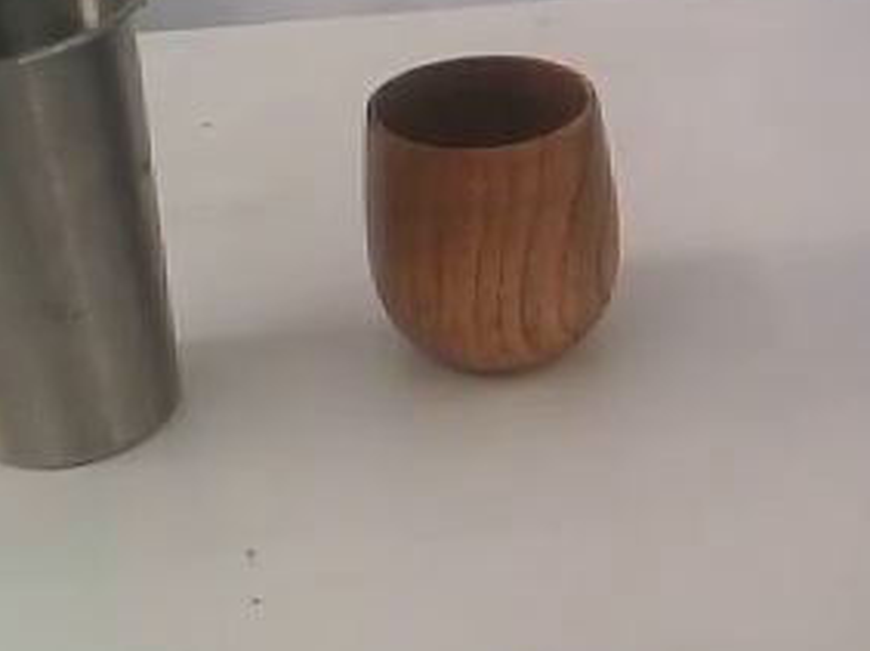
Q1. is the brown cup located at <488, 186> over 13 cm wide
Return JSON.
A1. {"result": false}

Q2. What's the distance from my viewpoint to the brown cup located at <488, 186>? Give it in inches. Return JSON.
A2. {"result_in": 16.9}

